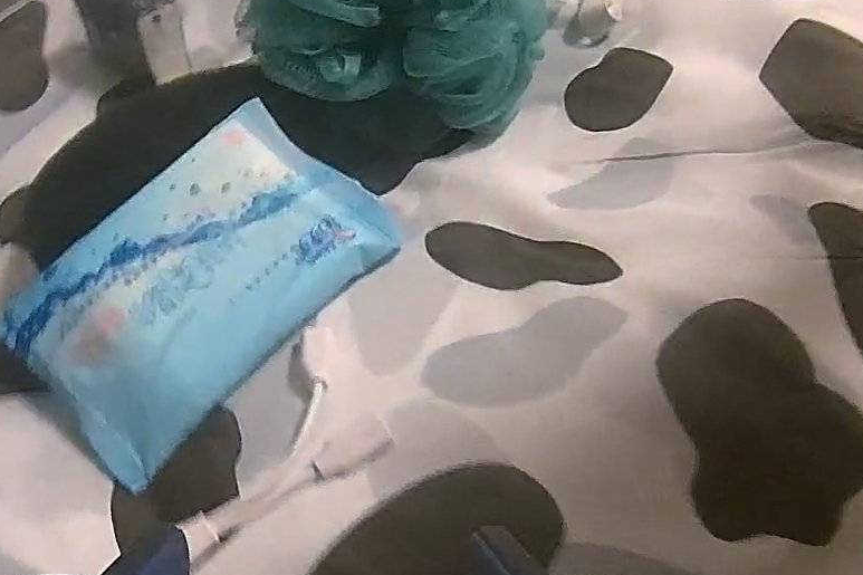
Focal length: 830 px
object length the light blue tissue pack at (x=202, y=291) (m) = 0.121
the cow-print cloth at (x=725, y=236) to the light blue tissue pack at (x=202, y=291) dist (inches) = 6.8
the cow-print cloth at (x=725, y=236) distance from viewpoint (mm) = 249
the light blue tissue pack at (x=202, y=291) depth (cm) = 26.4
